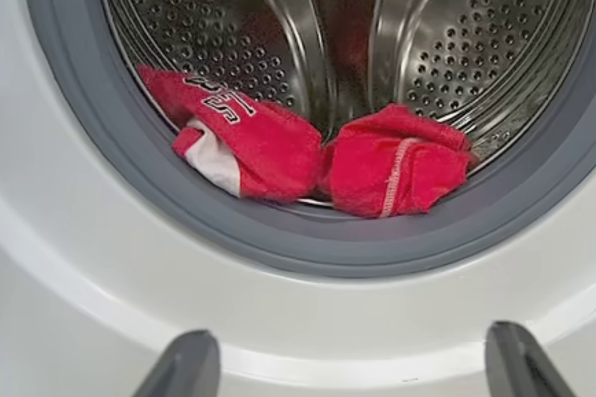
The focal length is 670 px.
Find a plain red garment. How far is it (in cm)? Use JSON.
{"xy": [393, 155], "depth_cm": 44.4}
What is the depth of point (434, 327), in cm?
44.1
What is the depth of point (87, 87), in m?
0.341
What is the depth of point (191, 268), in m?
0.406
